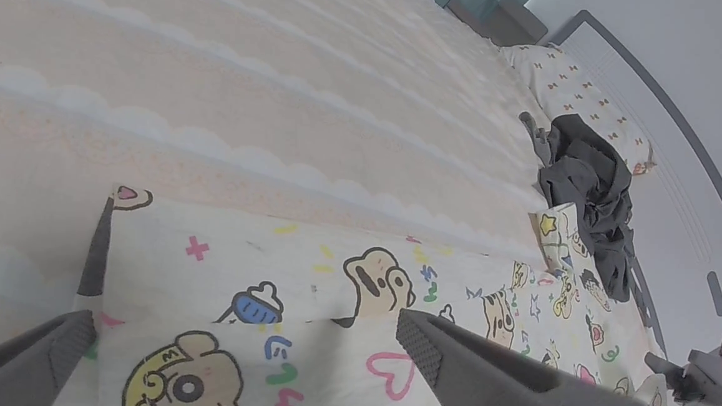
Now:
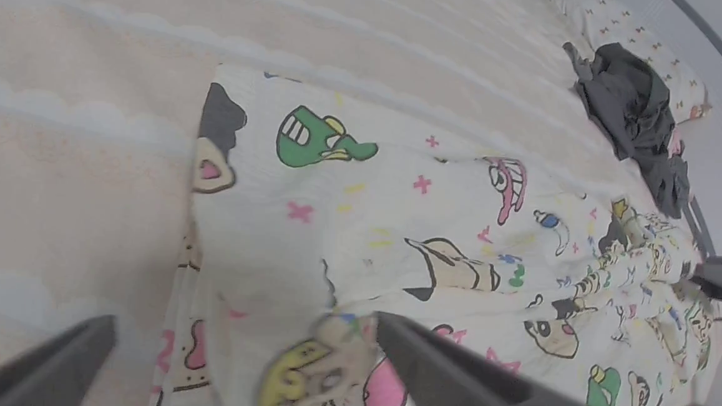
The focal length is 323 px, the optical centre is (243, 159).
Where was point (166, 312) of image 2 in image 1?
moved
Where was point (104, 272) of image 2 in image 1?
moved
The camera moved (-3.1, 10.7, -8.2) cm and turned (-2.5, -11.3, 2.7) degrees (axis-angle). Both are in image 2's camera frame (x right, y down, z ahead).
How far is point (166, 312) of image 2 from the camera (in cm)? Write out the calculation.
Match in image 1: it moved, so can't triangulate
Estimated depth ≈ 9.6 cm
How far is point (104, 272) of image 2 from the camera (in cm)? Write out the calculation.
Match in image 1: it moved, so can't triangulate
Estimated depth ≈ 9.7 cm
